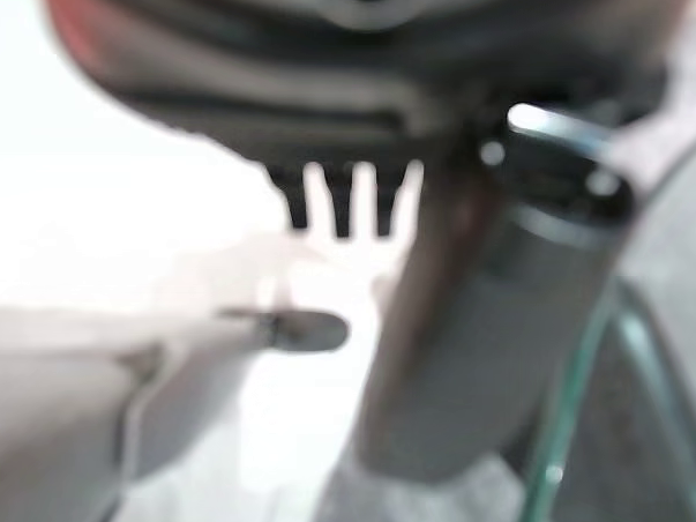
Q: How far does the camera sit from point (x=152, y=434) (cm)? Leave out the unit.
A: 14.4
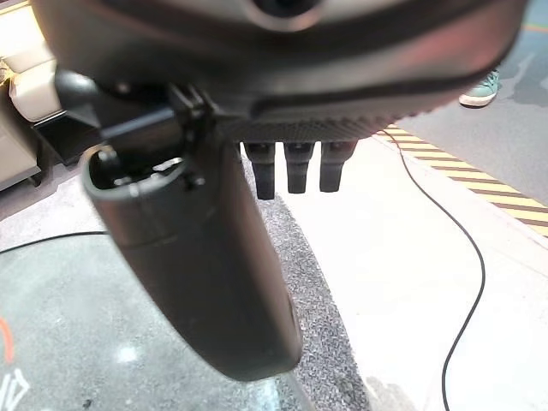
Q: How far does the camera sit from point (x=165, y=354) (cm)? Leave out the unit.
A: 48.7
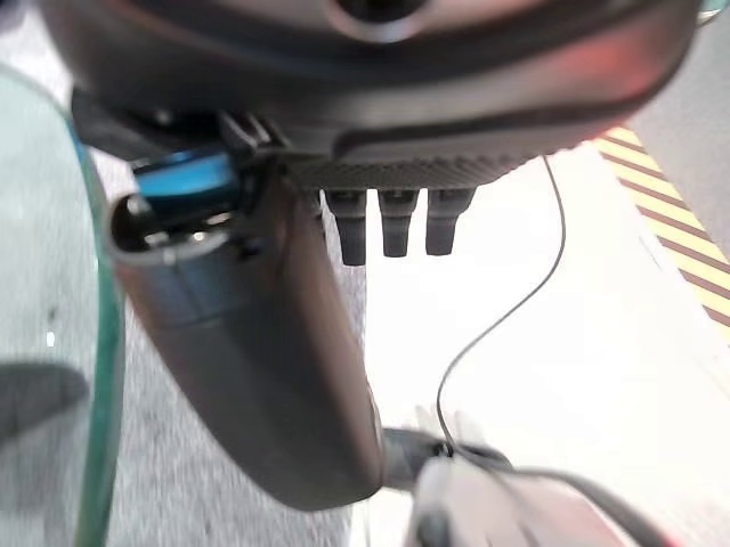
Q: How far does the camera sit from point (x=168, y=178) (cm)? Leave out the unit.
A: 5.0
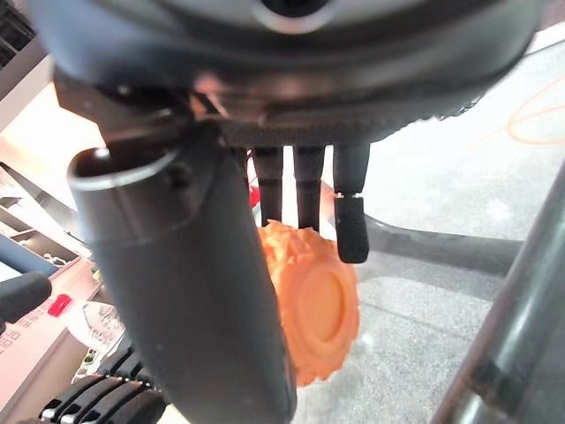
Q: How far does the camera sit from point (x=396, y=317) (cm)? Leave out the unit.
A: 59.6
